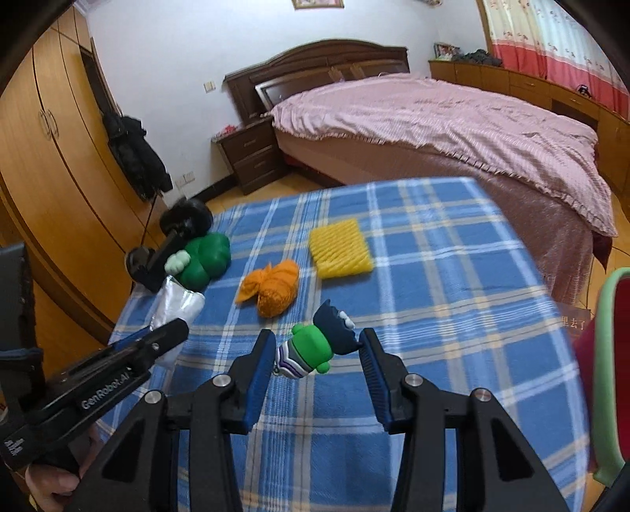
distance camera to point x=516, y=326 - 14.6cm
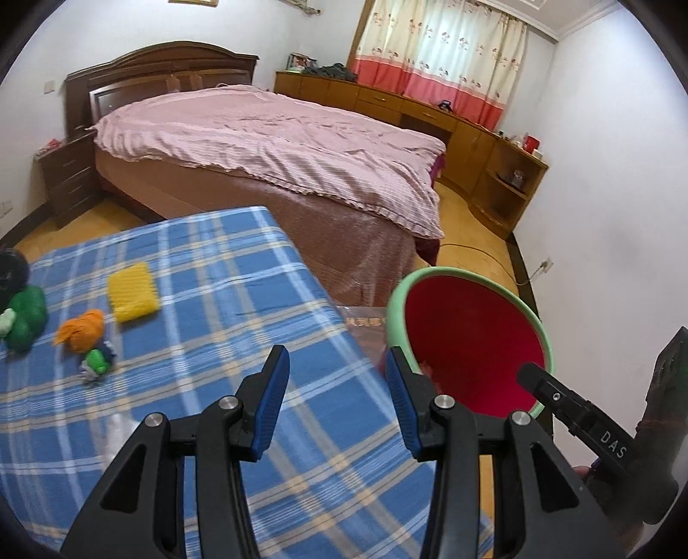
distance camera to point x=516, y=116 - 204.5cm
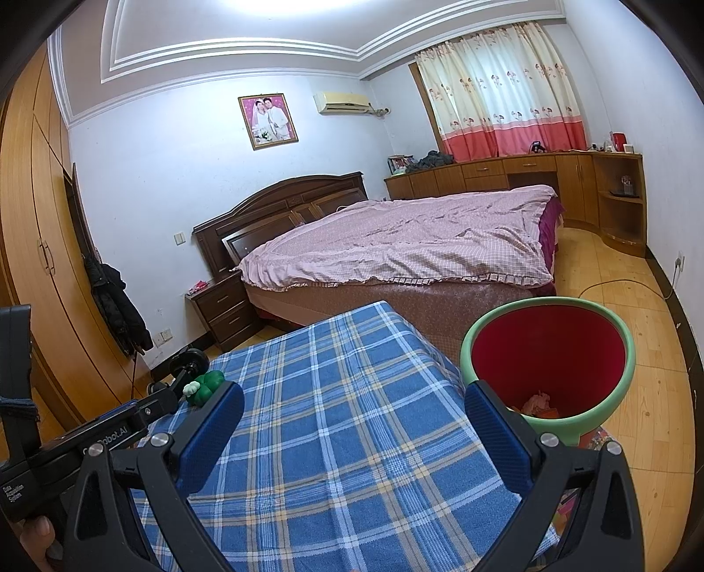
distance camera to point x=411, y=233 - 135.2cm
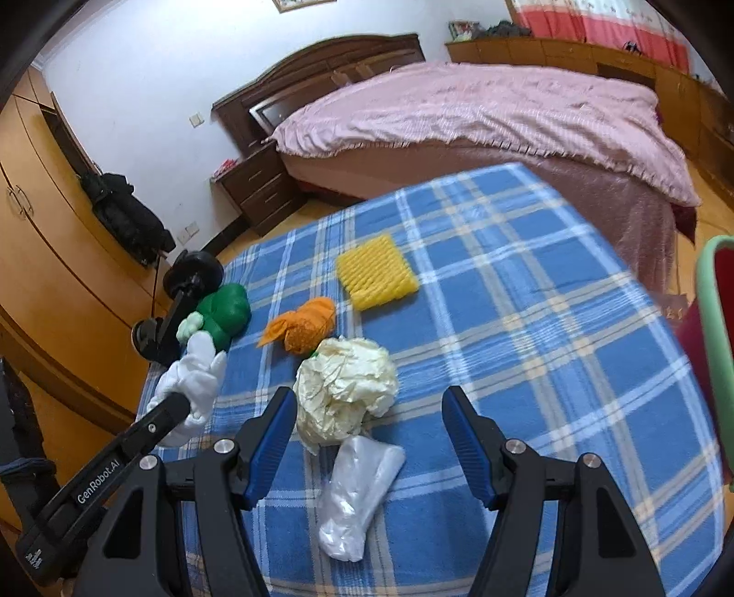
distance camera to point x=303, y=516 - 14.5cm
